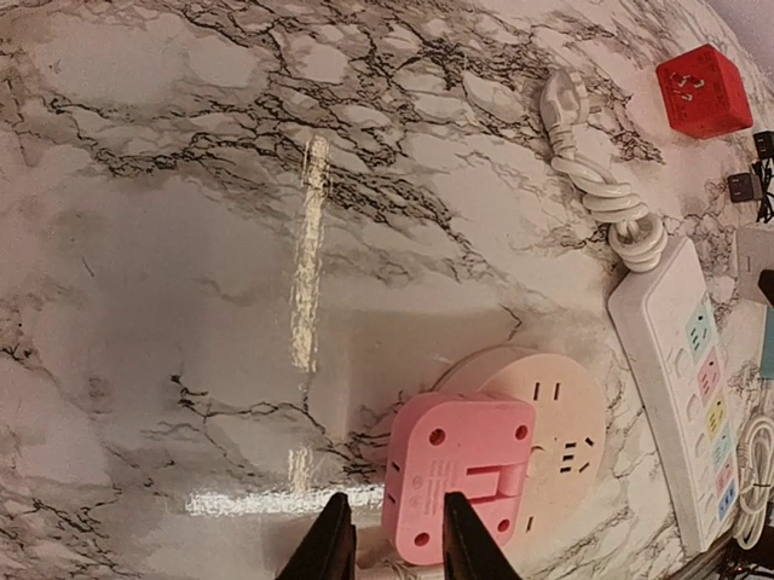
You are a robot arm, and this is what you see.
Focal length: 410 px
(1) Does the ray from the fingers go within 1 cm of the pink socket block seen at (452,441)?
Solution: No.
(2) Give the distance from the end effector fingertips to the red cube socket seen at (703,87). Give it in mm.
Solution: 345 mm from the fingertips.
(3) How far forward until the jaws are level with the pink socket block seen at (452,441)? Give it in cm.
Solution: I'd say 3.7 cm.
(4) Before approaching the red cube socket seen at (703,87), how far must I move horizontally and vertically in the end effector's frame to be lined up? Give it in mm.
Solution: Move 235 mm right and 141 mm up.
